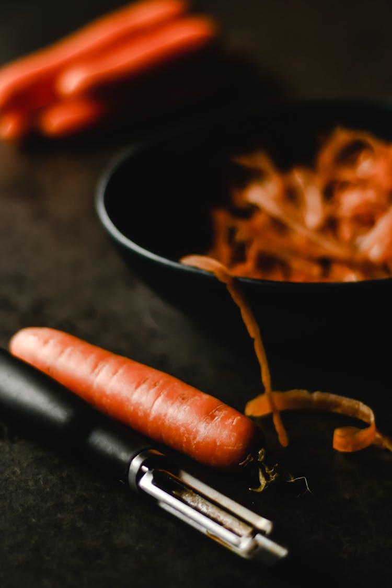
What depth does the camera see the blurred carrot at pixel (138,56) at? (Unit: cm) 77.5 centimeters.
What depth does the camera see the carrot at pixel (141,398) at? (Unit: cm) 44.7 centimeters.
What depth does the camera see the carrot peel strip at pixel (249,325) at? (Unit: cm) 42.8 centimeters.
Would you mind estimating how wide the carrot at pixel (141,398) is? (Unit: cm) 3.0 centimeters.
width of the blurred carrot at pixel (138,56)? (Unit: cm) 3.1 centimeters.
